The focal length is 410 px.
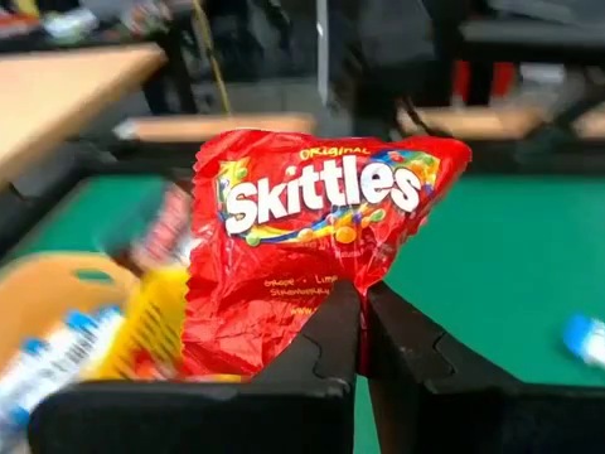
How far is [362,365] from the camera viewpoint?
90 millimetres

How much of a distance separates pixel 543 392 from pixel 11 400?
27.6cm

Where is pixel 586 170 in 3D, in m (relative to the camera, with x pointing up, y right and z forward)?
(0.057, 0.290, 0.411)

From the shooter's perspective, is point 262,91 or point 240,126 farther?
point 262,91

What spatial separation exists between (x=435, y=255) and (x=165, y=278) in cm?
21.8

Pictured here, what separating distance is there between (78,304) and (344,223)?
0.948 ft

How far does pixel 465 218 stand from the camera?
0.38 meters

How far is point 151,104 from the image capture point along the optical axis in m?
2.60

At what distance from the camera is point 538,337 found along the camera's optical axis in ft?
0.90

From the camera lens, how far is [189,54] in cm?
259.8

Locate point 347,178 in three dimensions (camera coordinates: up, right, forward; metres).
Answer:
(0.013, 0.012, 0.108)

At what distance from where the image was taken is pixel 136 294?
26.6 centimetres

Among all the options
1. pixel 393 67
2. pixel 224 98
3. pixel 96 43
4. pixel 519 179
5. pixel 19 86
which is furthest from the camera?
pixel 224 98

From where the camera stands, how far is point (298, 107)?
2.61m

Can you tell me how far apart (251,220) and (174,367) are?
0.17 meters

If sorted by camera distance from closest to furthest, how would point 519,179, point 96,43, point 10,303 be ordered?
point 10,303 → point 519,179 → point 96,43

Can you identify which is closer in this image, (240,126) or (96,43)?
(240,126)

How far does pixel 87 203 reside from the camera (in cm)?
47.2

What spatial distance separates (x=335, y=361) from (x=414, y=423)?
0.048 feet

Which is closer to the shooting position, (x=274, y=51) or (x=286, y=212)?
(x=286, y=212)

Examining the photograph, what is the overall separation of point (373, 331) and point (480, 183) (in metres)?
0.39

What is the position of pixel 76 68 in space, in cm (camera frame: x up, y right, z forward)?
(35.1, -50.2, 90.3)

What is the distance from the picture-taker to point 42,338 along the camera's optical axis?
30.8 centimetres
